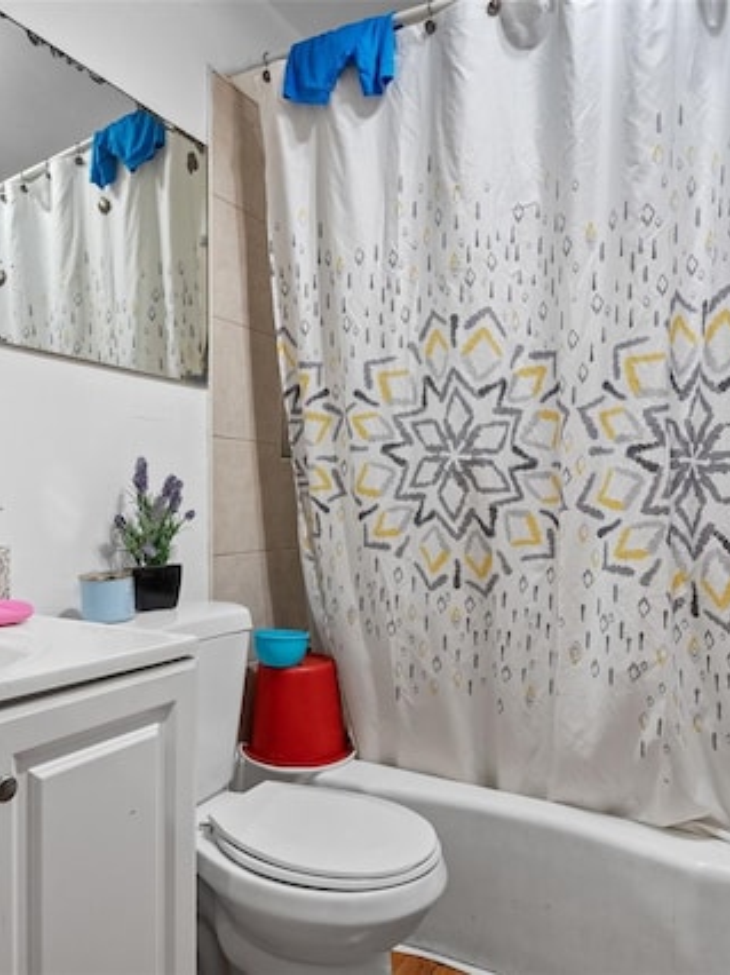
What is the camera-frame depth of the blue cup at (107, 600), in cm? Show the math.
Edge pixels: (79, 597), (134, 597)
Real span parallel to the image plane ≈ 10.4 cm
Apparent span = 134 − 79 = 55 px
Focal length ≈ 730 px
Distance = focal length × real span / apparent span = 730 × 10.4 / 55 = 138.0 cm
